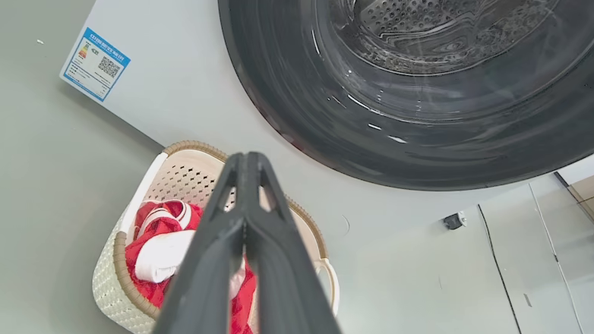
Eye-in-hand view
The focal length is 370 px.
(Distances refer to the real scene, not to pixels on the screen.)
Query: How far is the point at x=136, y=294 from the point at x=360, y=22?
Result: 398 mm
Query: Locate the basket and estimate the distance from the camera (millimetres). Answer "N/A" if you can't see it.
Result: x=111, y=285, 369 mm
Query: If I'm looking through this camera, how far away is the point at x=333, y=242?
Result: 723 mm
